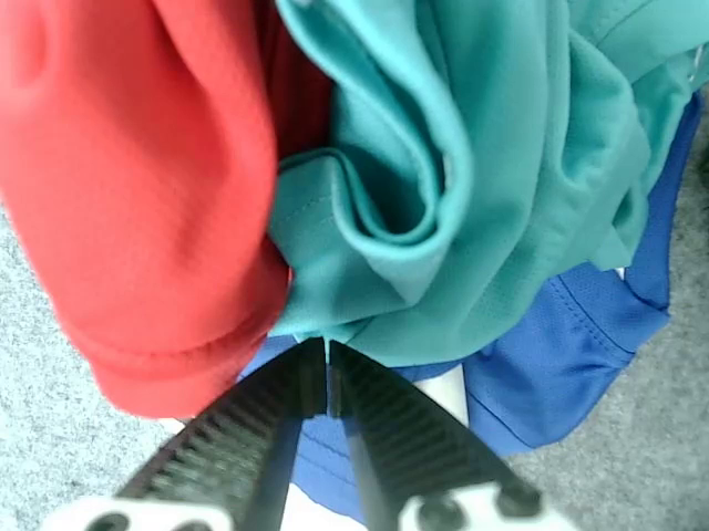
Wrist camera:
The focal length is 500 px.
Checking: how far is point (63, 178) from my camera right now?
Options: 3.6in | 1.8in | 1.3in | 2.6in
2.6in
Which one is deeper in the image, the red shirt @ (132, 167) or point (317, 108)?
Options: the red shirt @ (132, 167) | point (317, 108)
point (317, 108)
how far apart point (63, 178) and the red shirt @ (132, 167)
0.3in
